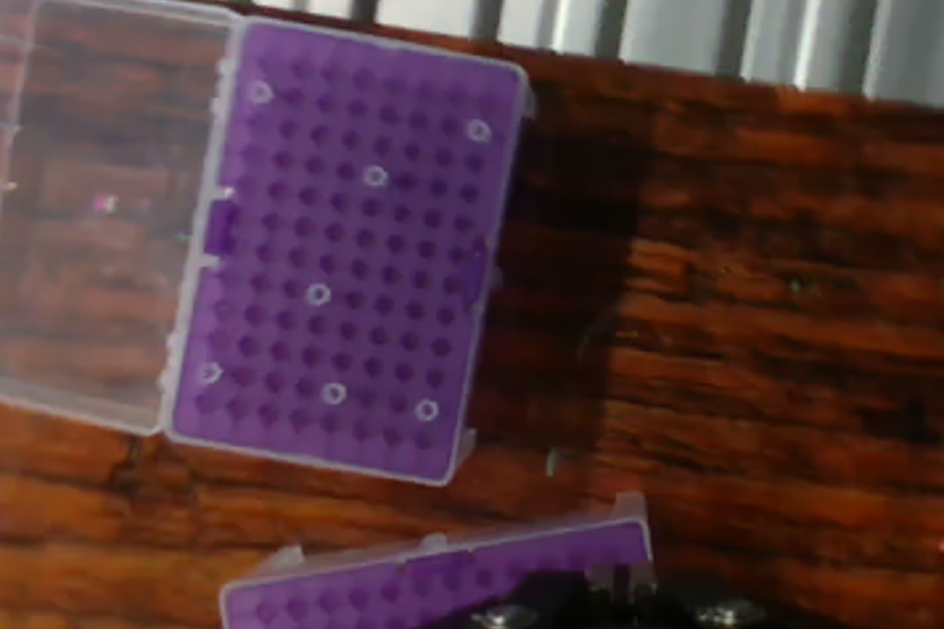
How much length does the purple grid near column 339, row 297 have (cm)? 12 cm
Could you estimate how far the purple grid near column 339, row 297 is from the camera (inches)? 13 in
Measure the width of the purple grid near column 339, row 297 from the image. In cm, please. 8 cm
